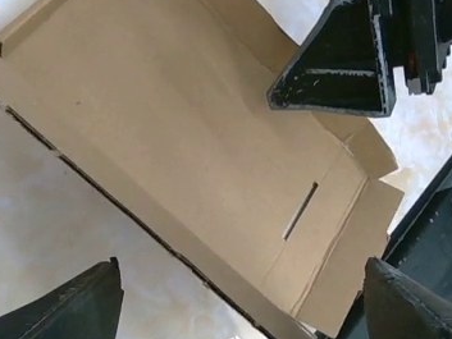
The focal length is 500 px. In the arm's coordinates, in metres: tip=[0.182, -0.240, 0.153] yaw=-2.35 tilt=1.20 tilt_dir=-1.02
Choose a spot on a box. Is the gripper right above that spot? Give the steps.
Box: pixel (141, 68)
Where the gripper would land: (106, 304)
Gap right in the picture ~ 0.009 m
Gap up in the picture ~ 0.140 m
Picture right, in the arm's axes = (cos(yaw), sin(yaw)) = (cos(-2.35), sin(-2.35)) = (-0.703, -0.711)
Picture up, in the arm's axes = (-sin(yaw), cos(yaw)) = (0.711, -0.703)
Move = gap right * picture right + gap up * picture up = 0.009 * (-0.703, -0.711) + 0.140 * (0.711, -0.703) = (0.093, -0.105) m
Target = tip + move = (0.182, -0.240) + (0.093, -0.105) = (0.275, -0.345) m
Length of the move = sqrt(0.093**2 + (-0.105)**2) = 0.140 m
Lined up (within 0.02 m)? 0.140 >= 0.02, so no
